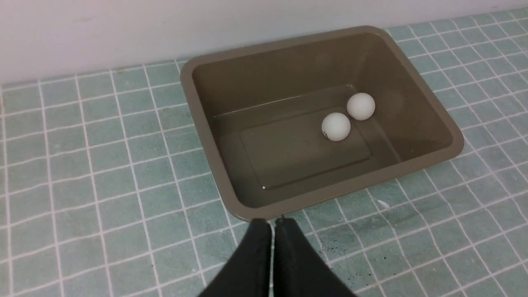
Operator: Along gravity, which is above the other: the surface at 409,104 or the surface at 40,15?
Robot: surface at 40,15
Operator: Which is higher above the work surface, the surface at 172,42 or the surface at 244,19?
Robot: surface at 244,19
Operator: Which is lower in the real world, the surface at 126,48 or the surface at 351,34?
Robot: surface at 126,48
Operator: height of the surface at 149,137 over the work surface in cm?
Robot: 0.0
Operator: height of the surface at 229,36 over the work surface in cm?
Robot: 3.6
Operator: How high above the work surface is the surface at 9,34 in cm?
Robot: 8.9
